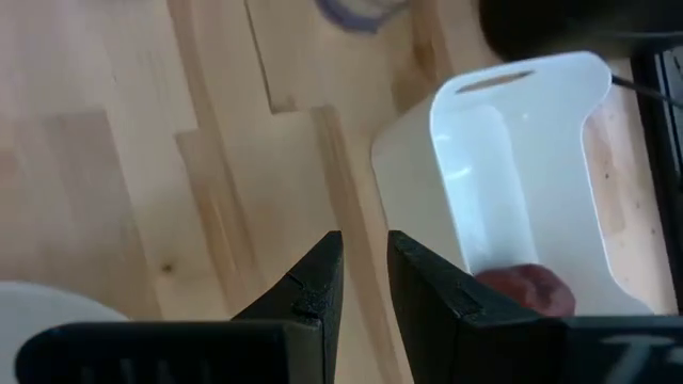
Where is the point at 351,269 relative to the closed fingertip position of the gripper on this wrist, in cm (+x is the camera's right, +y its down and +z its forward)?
(-0.2, 3.5, 12.6)

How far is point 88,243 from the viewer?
18.7 cm

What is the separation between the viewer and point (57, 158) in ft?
0.603

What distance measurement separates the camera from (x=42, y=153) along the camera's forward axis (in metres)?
0.182

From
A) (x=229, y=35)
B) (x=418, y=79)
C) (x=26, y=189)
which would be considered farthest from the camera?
(x=418, y=79)

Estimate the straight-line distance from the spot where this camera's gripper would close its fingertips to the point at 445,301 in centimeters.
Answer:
4.6

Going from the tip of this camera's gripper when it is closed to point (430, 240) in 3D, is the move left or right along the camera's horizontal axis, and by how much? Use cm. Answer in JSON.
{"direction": "right", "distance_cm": 3.9}

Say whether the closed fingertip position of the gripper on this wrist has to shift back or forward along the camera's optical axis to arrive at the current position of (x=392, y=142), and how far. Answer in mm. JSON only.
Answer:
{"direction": "forward", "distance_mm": 101}

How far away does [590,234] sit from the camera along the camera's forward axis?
0.781 feet

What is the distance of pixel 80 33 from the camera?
0.190 metres

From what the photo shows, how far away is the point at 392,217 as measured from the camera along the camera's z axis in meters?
0.233

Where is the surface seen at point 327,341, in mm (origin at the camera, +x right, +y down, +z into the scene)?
(-2, 29, 66)

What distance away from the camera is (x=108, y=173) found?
191mm

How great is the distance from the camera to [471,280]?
73 mm

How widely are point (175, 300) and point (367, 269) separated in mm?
121

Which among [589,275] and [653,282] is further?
[653,282]

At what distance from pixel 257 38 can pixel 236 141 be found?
68 millimetres

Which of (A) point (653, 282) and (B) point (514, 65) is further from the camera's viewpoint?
(A) point (653, 282)

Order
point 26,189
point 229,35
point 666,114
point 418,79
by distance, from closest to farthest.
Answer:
1. point 26,189
2. point 229,35
3. point 418,79
4. point 666,114

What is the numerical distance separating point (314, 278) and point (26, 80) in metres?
0.207

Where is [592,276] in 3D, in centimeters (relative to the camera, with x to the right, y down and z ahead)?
(17.6, 6.0, 23.9)

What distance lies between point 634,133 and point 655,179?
5.1 centimetres

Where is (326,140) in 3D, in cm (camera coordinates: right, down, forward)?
(-0.9, -3.4, 23.4)

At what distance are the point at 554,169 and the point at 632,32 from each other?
10.7 centimetres

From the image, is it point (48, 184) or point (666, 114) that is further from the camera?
point (666, 114)

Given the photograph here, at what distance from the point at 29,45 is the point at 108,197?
0.089 metres

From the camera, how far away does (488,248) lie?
26.7 cm
